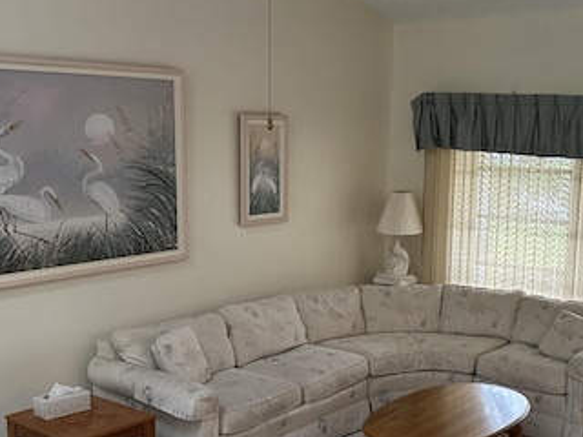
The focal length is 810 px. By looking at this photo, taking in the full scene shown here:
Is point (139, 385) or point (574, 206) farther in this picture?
point (574, 206)

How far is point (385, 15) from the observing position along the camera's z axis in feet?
20.6

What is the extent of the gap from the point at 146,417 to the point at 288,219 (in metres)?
2.11

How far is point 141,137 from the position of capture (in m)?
4.78

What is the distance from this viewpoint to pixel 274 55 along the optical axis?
5501 mm

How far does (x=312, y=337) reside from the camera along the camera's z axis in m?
5.43

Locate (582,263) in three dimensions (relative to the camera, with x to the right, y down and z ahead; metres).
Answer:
(2.02, 0.31, 5.42)

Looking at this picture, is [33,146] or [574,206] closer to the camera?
[33,146]

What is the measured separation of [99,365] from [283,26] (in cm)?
253

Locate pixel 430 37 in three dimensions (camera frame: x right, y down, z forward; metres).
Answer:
(1.07, -1.39, 6.16)

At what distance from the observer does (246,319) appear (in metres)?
5.07

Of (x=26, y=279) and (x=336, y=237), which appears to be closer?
(x=26, y=279)

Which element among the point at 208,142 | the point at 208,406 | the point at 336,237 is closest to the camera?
the point at 208,406

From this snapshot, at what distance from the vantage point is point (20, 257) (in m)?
4.32

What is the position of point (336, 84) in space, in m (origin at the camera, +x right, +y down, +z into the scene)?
(0.34, -0.98, 5.98)

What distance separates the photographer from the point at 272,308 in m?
5.27

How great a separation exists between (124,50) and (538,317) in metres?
3.11

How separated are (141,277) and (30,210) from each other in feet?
2.69

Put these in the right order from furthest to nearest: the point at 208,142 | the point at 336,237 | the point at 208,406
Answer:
the point at 336,237 > the point at 208,142 > the point at 208,406

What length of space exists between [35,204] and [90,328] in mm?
784

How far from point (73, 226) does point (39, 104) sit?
0.66 m

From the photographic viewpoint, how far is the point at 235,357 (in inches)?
193

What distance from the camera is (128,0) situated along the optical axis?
15.3 feet
